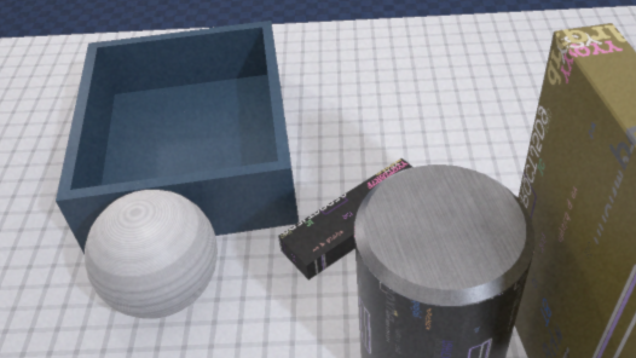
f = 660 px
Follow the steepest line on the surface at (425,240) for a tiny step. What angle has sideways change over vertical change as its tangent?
90 deg
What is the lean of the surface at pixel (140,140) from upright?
90 deg
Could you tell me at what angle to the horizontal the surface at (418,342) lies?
90 deg
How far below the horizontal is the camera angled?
47 deg
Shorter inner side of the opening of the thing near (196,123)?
119 millimeters
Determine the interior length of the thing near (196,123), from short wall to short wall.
140 millimeters
